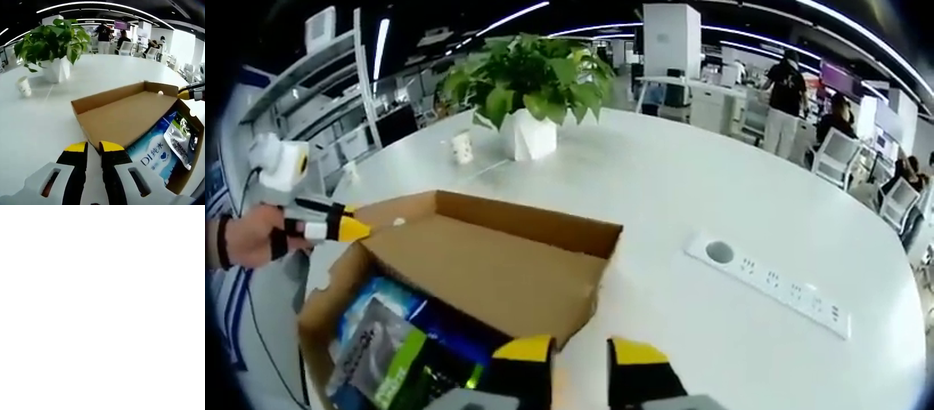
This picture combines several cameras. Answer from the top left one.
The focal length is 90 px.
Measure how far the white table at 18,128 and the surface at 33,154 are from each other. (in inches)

Looks like 4.7 inches.

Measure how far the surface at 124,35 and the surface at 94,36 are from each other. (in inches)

Looks like 35.8 inches.

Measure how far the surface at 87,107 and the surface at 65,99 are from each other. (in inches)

Looks like 5.0 inches.

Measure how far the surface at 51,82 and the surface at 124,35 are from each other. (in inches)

Looks like 104.9 inches.

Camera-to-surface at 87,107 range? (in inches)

Looks like 9.8 inches.

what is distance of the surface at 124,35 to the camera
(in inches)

The surface at 124,35 sits about 81.6 inches away.

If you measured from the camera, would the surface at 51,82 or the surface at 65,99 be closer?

The surface at 65,99 is nearer the lens.

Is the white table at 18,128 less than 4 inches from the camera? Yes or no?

No.

